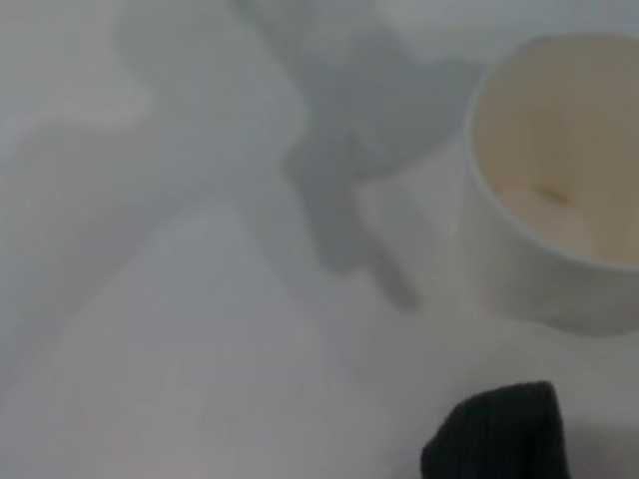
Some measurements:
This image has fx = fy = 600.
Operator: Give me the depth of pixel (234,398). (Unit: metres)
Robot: About 0.225 metres.
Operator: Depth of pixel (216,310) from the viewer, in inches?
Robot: It's about 9.3 inches away.
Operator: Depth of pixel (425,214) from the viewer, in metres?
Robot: About 0.253 metres from the camera.
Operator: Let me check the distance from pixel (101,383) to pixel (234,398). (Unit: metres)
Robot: They're about 0.050 metres apart.
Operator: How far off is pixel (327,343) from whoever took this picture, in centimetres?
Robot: Close to 23.2 centimetres.
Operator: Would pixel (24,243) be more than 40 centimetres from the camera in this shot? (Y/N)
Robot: N.
